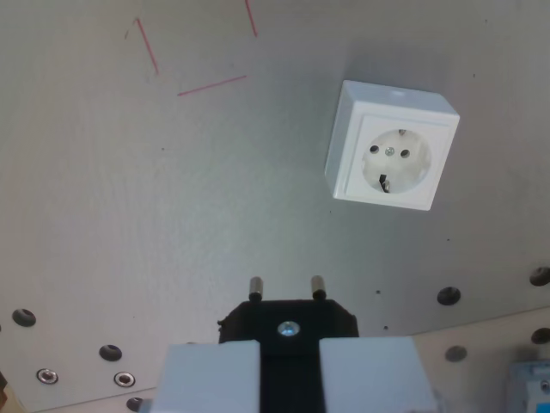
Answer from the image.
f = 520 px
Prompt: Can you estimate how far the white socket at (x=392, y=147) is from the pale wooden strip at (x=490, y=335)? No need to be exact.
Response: 209 mm

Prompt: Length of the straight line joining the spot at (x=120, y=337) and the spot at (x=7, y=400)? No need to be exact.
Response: 128 mm

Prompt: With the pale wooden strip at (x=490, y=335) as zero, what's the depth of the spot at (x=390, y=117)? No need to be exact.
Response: -139 mm

